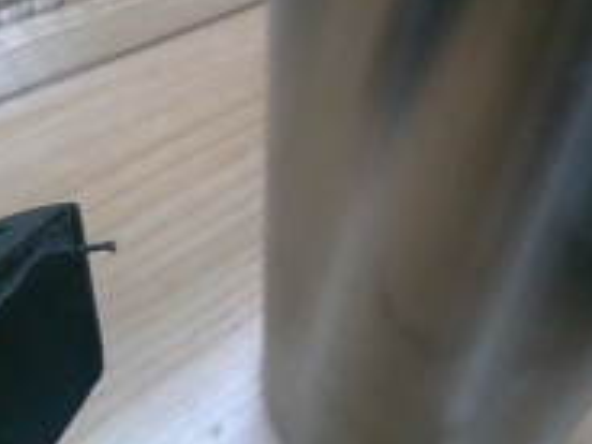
point (x=223, y=275) depth from viewpoint (centimetres): 21.6
steel tumbler in view: 1
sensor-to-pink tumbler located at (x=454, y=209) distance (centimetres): Can't see any pink tumbler
